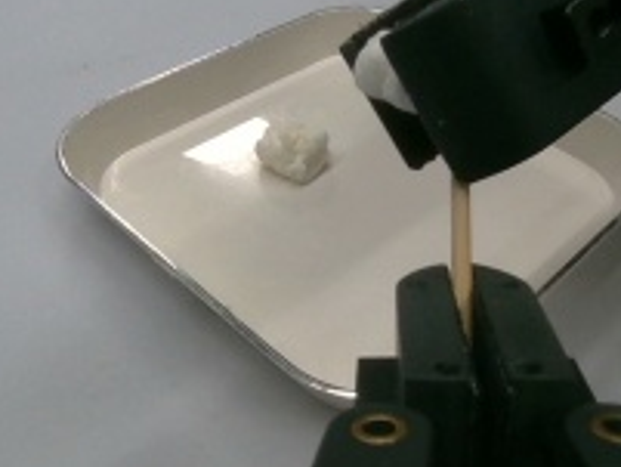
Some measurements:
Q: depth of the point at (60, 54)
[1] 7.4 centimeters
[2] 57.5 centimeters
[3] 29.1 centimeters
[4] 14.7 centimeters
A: 3
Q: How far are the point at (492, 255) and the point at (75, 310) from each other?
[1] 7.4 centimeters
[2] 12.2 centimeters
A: 2
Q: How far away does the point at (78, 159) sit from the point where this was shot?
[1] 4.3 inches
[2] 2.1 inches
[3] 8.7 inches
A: 3
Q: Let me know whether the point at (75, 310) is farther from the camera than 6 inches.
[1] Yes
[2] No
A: 1
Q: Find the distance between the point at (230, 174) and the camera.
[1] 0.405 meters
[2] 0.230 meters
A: 2
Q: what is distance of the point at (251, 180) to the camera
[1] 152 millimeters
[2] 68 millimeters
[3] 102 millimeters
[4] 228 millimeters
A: 4
